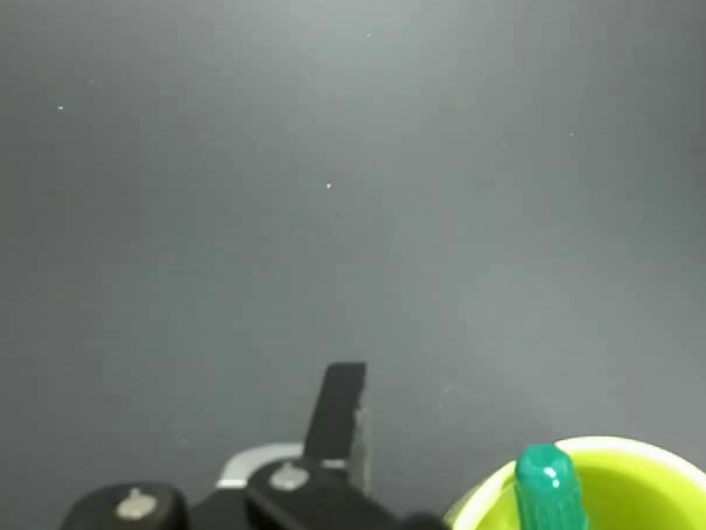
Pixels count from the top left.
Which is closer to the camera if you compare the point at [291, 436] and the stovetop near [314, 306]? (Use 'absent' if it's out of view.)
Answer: absent
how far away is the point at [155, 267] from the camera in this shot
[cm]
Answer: Maybe 33.3 centimeters.
